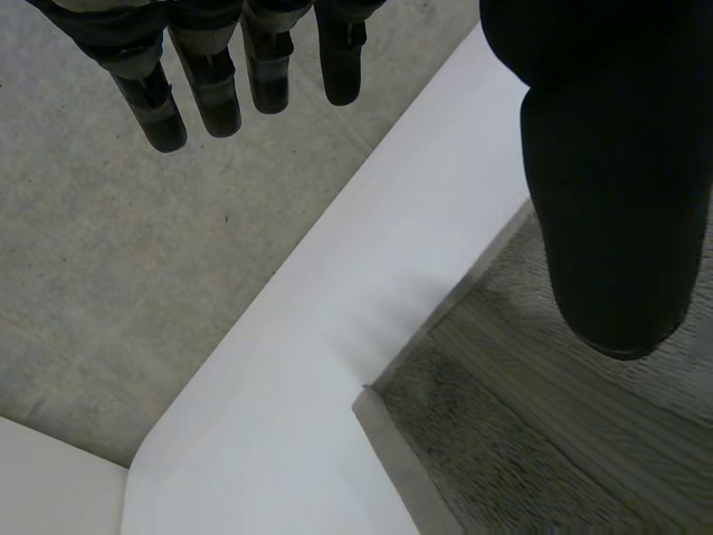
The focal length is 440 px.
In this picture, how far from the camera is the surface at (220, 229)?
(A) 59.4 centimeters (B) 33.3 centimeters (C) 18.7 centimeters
A

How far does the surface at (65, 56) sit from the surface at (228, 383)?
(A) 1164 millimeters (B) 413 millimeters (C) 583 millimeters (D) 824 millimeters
B

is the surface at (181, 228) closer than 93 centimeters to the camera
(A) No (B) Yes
B

